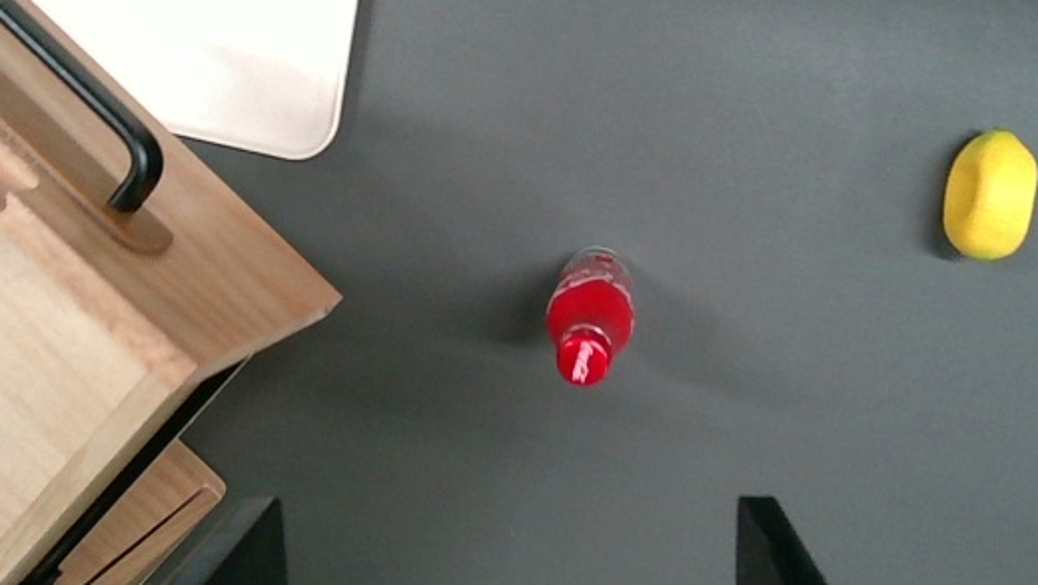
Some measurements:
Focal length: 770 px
If the image is rotated 180 degrees, which side of the red bottle seen at (591, 308) does the yellow lemon end up on: left or right?
a: right b: left
Answer: b
To hide the yellow lemon, which half of the photo should you cover, the right or left?
a: left b: right
Answer: b
